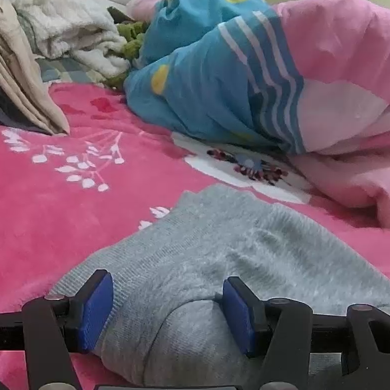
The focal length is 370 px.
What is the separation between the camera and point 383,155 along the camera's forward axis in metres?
0.51

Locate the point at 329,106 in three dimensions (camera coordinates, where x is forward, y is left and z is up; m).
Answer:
(0.486, -0.186, 0.121)

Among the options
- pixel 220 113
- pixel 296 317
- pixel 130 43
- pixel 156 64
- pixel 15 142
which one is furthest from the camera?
pixel 130 43

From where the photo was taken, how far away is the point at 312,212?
49.6 centimetres

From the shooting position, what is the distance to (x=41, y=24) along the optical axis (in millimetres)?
617

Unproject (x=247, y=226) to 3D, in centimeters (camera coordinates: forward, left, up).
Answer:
(21.9, -3.1, -1.8)

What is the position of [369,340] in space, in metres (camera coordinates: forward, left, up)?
(0.078, -0.042, -0.035)

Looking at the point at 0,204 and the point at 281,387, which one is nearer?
the point at 281,387

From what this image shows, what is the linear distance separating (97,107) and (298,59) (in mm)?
344

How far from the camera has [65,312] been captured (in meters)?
0.10

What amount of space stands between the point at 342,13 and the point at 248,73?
0.505ft

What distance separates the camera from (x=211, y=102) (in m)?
0.52

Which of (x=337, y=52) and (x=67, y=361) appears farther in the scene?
(x=337, y=52)

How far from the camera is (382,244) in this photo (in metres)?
0.46

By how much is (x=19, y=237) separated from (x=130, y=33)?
766mm

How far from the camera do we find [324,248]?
22.1cm

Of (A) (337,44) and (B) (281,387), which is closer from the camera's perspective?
(B) (281,387)

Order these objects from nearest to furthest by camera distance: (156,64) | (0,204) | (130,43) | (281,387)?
(281,387) < (0,204) < (156,64) < (130,43)

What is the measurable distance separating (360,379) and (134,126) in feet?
1.81

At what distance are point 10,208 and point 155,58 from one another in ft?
1.77

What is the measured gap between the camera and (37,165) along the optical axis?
32.8 centimetres

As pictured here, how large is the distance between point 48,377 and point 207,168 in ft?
1.49

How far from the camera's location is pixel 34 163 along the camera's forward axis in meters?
0.33
